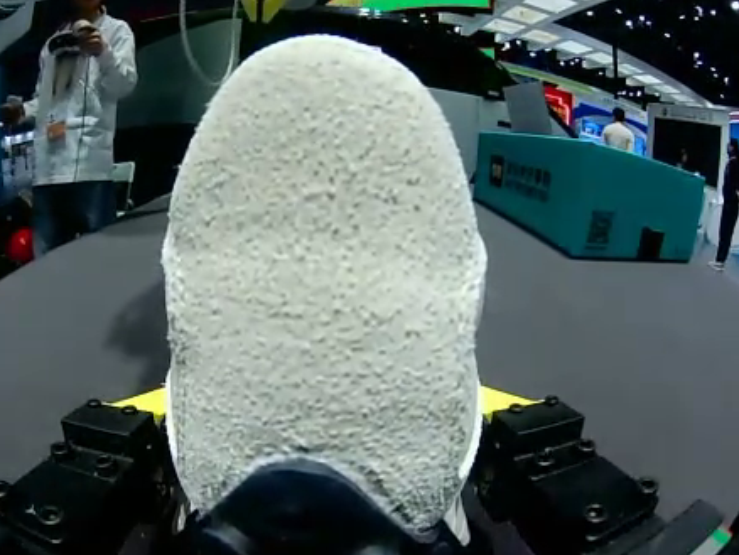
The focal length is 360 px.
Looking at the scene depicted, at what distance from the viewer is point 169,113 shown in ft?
7.18

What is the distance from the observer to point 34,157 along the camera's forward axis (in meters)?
0.77

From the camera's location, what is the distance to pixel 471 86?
234.0 cm

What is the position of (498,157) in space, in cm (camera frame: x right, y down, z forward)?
(23.5, -20.7, 58.3)

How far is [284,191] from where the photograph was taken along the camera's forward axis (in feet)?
0.21

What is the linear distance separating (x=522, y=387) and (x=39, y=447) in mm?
234

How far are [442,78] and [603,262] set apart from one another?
7.897ft

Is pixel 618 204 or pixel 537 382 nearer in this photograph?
pixel 537 382

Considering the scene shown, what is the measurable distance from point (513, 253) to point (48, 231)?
1429 millimetres

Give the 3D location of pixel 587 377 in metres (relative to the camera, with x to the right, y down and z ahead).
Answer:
(0.133, 0.060, 0.181)

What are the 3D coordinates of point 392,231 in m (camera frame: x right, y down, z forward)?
(0.004, -0.009, 0.067)

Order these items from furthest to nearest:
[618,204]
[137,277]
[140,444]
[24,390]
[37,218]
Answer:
[37,218], [618,204], [137,277], [24,390], [140,444]

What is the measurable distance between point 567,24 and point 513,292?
8077mm

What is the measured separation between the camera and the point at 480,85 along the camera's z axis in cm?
233.6

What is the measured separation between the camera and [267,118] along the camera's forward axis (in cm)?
6.2

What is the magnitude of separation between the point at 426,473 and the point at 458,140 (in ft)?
8.80

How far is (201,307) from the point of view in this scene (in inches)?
2.47

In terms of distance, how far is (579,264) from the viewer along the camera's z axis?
1.233 ft

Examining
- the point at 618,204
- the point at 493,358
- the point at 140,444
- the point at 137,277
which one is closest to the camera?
the point at 140,444

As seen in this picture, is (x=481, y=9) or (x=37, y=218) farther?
(x=481, y=9)

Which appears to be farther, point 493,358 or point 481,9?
point 481,9

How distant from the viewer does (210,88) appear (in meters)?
2.17

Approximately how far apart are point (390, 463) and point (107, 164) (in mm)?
1394
